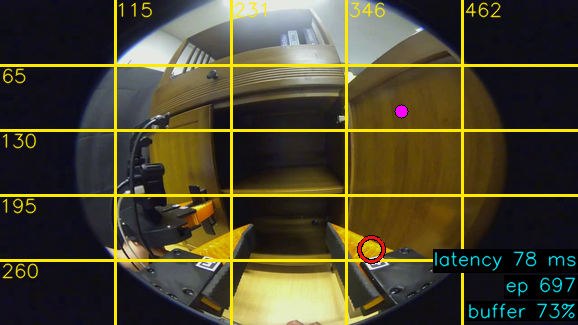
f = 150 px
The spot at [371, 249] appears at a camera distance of 8.1 centimetres.
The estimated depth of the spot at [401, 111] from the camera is 10.7 centimetres.
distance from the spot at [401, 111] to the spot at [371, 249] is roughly 15.0 centimetres
